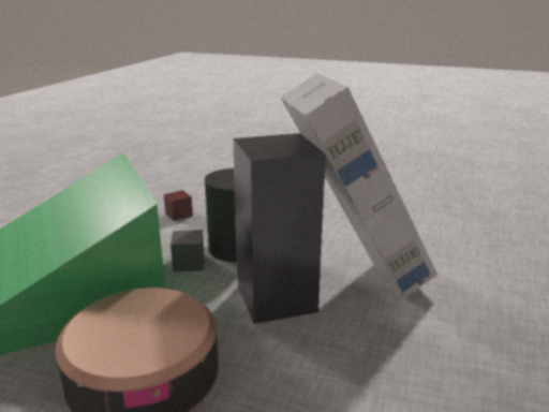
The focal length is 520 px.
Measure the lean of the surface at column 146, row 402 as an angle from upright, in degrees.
0

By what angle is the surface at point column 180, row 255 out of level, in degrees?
90

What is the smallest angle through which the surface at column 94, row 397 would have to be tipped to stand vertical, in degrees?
0

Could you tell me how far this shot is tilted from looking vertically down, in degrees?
66

